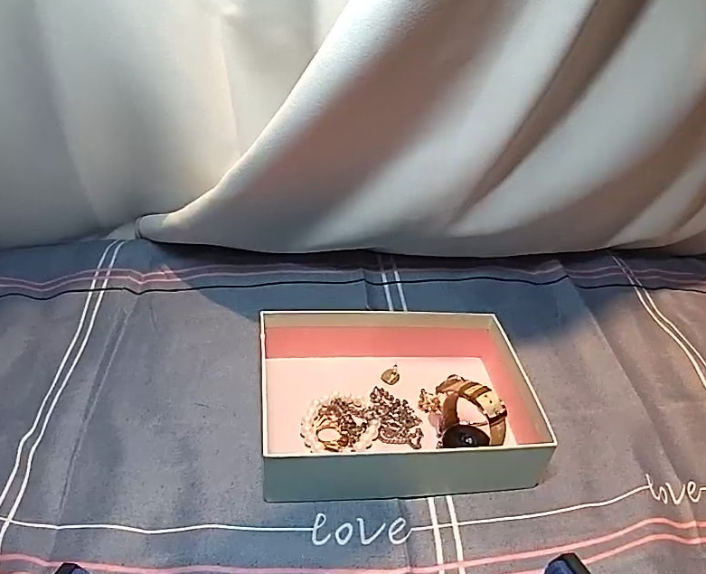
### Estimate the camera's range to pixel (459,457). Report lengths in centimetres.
34.2cm

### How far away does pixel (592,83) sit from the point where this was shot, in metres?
0.448m

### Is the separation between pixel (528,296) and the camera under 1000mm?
yes

